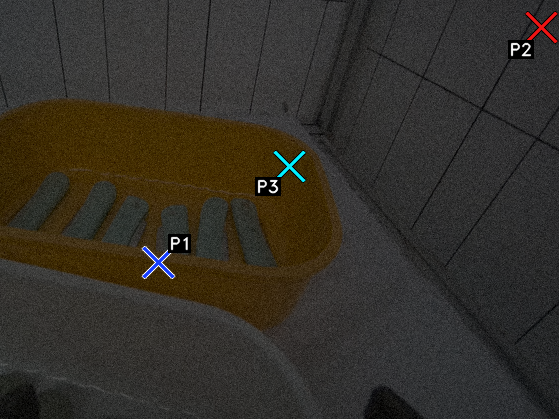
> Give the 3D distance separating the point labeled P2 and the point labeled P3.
20.6 cm.
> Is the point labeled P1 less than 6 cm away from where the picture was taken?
No.
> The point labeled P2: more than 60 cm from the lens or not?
No.
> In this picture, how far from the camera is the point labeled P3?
28.2 cm.
